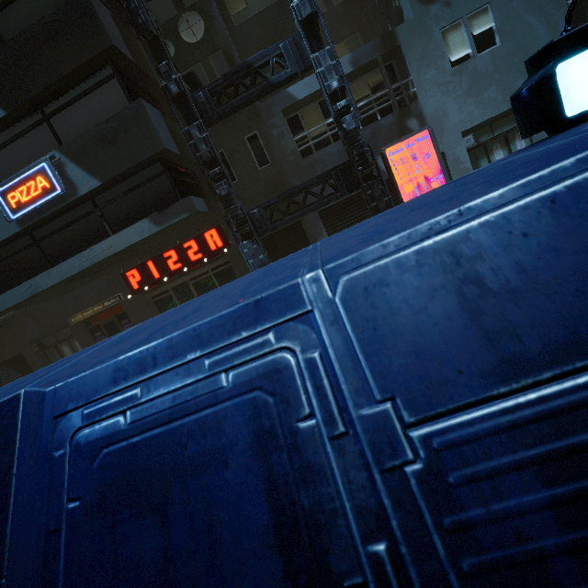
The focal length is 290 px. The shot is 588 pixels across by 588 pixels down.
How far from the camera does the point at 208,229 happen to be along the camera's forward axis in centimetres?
1230

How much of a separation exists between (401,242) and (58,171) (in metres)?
12.1

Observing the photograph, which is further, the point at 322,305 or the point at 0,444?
the point at 0,444

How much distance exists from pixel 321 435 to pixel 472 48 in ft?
47.1

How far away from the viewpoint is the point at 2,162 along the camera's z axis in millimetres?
9664

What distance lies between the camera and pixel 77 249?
10156mm

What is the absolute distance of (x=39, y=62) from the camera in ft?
28.1

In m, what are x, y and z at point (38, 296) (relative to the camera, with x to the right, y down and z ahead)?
(-9.51, 0.09, 10.93)

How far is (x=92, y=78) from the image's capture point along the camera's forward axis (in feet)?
29.1

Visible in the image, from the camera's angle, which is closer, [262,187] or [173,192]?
[173,192]

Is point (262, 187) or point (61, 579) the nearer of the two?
point (61, 579)

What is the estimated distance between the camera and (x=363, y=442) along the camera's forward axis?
58 centimetres

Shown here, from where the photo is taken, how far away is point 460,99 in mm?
10547

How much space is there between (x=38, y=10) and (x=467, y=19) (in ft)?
44.3

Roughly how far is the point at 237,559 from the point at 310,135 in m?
13.4

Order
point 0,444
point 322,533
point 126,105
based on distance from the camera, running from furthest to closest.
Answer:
point 126,105 → point 0,444 → point 322,533

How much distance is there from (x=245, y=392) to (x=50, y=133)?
12.7 metres

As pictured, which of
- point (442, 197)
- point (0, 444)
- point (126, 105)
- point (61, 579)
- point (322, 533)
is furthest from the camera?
point (126, 105)

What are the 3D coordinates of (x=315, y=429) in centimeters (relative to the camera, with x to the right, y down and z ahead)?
(5, 28, 61)

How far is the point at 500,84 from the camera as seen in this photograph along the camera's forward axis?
10.4 m

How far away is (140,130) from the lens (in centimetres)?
877

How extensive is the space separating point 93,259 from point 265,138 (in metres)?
7.58

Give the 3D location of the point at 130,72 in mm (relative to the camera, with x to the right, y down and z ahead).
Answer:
(-5334, -7217, 9562)
